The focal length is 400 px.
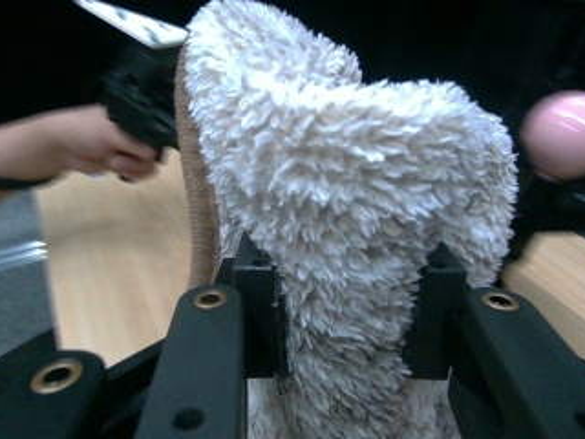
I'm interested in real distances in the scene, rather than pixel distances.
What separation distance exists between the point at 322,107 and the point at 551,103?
0.374 ft

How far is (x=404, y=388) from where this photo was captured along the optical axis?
86 millimetres

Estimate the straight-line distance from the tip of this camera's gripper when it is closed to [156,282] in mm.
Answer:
341

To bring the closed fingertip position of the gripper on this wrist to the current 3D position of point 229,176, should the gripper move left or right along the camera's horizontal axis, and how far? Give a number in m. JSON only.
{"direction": "left", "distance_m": 0.021}

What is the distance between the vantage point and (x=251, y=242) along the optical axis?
0.267 feet

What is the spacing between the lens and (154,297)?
397 millimetres

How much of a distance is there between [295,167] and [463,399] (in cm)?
5.1

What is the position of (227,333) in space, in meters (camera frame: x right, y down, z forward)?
(-0.010, 0.018, 0.063)

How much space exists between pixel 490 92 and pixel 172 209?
1339 millimetres

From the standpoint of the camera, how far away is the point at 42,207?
19.66 inches

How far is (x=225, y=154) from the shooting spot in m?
0.076

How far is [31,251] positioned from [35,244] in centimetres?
2.6

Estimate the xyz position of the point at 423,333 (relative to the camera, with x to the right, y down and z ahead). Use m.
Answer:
(0.026, 0.023, 0.079)

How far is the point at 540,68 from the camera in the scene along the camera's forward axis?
4.355 feet

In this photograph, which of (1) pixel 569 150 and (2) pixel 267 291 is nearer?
(2) pixel 267 291

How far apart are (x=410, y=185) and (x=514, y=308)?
2.8 centimetres

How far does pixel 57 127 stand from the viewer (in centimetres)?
37.5

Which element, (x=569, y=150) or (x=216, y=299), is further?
(x=569, y=150)

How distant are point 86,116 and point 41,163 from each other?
65 mm

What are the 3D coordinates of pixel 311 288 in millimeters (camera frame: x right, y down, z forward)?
(4, 13, 76)

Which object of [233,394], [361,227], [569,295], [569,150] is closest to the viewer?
[233,394]

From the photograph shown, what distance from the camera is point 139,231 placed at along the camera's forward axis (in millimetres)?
473

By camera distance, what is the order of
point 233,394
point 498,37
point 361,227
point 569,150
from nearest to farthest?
1. point 233,394
2. point 361,227
3. point 569,150
4. point 498,37

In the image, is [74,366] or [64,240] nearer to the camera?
[74,366]

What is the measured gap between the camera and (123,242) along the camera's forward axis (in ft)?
1.503

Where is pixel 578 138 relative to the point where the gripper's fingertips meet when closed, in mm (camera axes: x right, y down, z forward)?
(88, -34, 21)

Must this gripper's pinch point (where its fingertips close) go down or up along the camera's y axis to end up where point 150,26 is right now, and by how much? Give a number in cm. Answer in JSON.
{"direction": "up", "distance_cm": 17.8}
